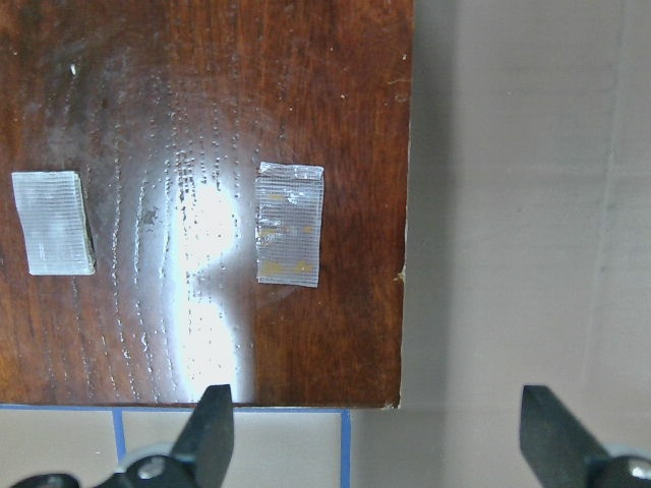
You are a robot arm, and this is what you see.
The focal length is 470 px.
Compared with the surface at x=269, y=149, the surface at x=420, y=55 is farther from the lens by 181 mm.
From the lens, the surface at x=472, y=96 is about 410 mm away.
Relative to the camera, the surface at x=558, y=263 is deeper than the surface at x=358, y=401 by 189 mm.
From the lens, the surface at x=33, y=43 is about 216 mm away.
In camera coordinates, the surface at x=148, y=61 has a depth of 217 mm.
